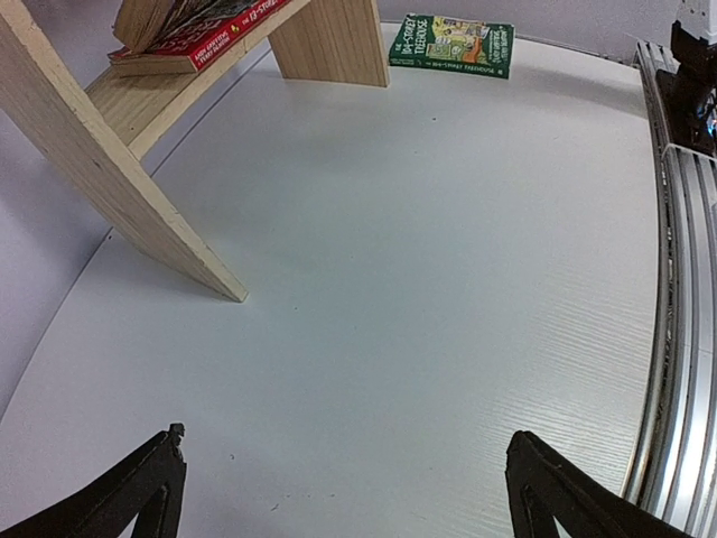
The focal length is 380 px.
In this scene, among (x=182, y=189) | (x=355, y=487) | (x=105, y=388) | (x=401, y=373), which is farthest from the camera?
(x=182, y=189)

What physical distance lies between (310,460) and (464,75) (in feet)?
1.825

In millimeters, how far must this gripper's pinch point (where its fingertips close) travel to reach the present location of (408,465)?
226

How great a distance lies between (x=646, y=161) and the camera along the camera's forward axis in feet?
1.253

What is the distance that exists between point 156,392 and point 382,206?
324 mm

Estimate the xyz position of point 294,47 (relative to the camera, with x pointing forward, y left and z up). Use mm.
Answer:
(542, 87, 344)

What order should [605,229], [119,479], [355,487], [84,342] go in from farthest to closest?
[84,342] > [605,229] > [355,487] > [119,479]

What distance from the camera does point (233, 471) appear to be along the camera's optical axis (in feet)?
0.997

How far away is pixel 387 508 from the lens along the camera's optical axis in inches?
10.47

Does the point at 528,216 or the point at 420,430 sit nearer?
the point at 420,430

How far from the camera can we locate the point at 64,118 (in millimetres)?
188

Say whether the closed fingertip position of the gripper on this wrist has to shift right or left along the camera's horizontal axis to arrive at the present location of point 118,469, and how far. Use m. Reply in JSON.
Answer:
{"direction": "left", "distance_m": 0.052}

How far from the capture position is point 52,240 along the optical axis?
1.450ft

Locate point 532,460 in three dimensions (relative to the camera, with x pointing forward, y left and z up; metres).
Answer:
(0.079, -0.046, -0.049)

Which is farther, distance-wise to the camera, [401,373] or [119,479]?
[401,373]

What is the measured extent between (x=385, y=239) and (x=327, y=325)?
110 mm

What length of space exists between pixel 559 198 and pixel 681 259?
160mm

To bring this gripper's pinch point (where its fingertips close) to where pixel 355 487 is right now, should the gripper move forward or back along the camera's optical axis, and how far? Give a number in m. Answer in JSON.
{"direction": "forward", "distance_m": 0.187}

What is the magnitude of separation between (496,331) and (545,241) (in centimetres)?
11.4

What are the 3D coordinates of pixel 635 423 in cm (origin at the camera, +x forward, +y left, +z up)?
(24.9, -25.3, -14.1)

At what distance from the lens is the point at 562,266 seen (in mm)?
341

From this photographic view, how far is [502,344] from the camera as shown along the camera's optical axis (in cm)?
31.7

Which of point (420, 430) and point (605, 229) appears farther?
point (605, 229)

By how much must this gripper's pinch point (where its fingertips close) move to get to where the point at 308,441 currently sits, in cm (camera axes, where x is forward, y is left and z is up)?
(21.5, 3.4, -10.3)

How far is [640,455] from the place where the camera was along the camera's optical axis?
23.4 centimetres

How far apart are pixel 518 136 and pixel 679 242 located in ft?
0.792

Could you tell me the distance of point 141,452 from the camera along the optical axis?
0.251 ft
